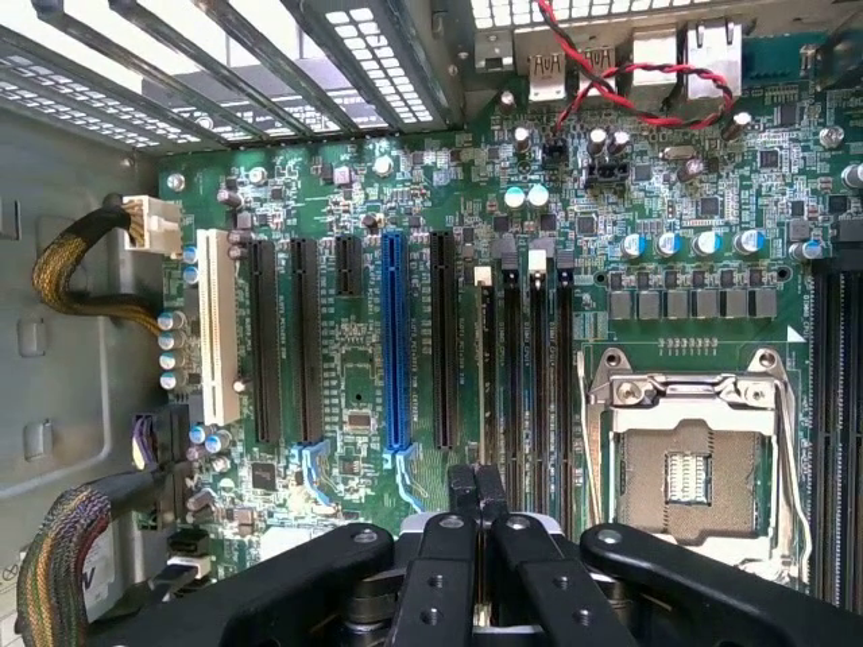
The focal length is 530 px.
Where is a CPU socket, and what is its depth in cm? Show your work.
Location: (688, 472)
Endpoints: (595, 464), (794, 464)
Size in the image = 794 − 595 = 199 px
Physical size ≈ 7.2 cm
Distance = focal length × physical size ÷ size in the image = 530 × 7.2 ÷ 199 = 19.2 cm
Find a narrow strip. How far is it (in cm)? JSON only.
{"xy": [487, 378], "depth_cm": 21.9}
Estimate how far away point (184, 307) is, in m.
0.246
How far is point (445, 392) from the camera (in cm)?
21.8
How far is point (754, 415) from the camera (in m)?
0.195
